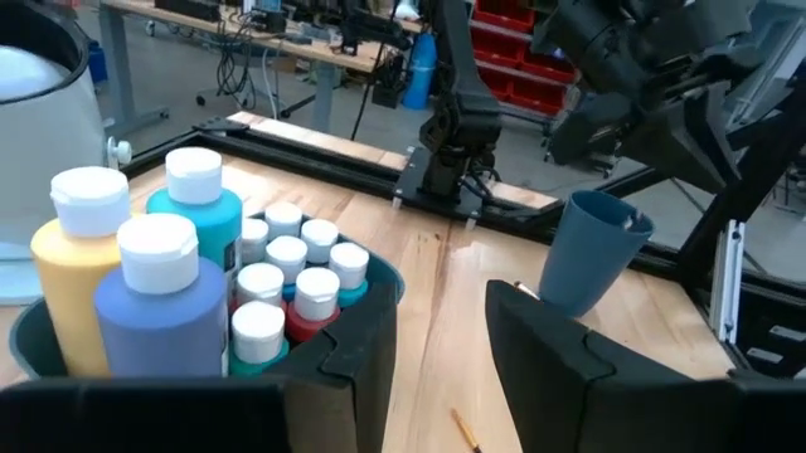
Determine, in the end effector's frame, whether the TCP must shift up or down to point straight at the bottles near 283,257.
Down.
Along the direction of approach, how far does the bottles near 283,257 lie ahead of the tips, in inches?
Approx. 5.9 inches.
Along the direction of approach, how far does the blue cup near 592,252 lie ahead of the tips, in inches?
Approx. 10.5 inches.
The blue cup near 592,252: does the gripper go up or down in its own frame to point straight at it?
Down.
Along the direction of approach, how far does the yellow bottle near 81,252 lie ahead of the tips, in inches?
Approx. 2.5 inches.
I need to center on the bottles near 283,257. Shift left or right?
Left.
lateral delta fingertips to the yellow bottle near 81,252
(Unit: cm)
15.2 centimetres left.
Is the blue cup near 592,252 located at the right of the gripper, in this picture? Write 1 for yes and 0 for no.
1
